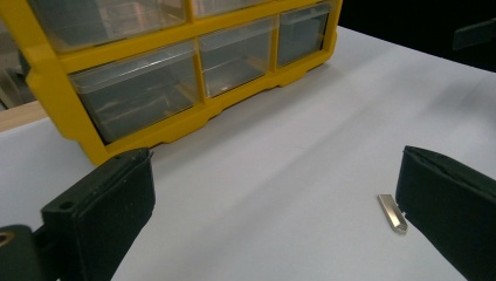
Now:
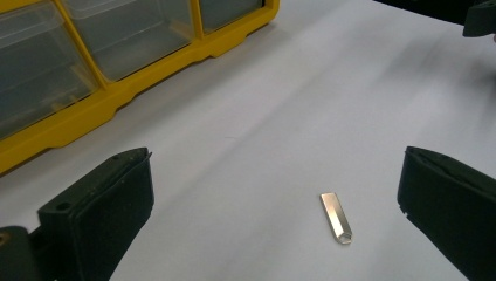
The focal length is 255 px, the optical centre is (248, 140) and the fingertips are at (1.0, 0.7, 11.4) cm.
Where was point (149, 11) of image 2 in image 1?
[232, 49]
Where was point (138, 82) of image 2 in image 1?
[227, 100]
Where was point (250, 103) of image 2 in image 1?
[314, 123]
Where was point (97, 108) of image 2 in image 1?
[197, 116]
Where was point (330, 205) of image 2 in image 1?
[387, 204]
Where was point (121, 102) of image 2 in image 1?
[213, 114]
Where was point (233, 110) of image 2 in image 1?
[300, 127]
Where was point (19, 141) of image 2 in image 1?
[144, 134]
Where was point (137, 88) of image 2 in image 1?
[225, 104]
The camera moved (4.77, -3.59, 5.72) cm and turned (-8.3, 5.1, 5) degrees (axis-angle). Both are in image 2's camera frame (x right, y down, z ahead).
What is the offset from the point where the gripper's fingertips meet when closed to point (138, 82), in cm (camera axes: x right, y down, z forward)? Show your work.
Match in image 1: (227, 100)
Lens distortion: small
With the camera's turn undone = (227, 100) rotated by (8.3, -5.1, -5) degrees = (198, 63)
Parallax in x = 198 - 138 = 60 px
Pixels from centre = 198 - 248 = -50 px
Depth = (focal length · move right - pixels from centre · move ahead) / parallax = (255 · 4.77 - (-50) · 5.72) / 60 = (1216.35 - (-286)) / 60 = 1502.35 / 60 = 25.0 cm
Right of the camera = (x - centre x) · depth / focal length = (138 - 248) · 25.0 / 255 = -10.8 cm
Down from the camera = (y - centre y) · depth / focal length = (82 - 140) · 25.0 / 255 = -5.7 cm
From the fingertips = (right, down, depth) - fingertips = (-10.8, -5.7, 25.0) - (1.0, 0.7, 11.4) = (-11.8, -6.4, 13.6) cm
Would closing now pinch that exact spot? no
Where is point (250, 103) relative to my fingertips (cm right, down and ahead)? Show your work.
Match in image 1: (314, 123)
Lens distortion: small
With the camera's turn undone = (314, 123) rotated by (8.3, -5.1, -5) degrees = (288, 81)
Parallax in x = 288 - 250 = 38 px
Pixels from centre = 288 - 248 = 40 px
Depth = (focal length · move right - pixels from centre · move ahead) / parallax = (255 · 4.77 - 40 · 5.72) / 38 = (1216.35 - 228.8) / 38 = 987.55 / 38 = 26.0 cm
Right of the camera = (x - centre x) · depth / focal length = (250 - 248) · 26.0 / 255 = 0.2 cm
Down from the camera = (y - centre y) · depth / focal length = (103 - 140) · 26.0 / 255 = -3.8 cm
From the fingertips = (right, down, depth) - fingertips = (0.2, -3.8, 26.0) - (1.0, 0.7, 11.4) = (-0.8, -4.5, 14.6) cm
Would closing now pinch that exact spot? no
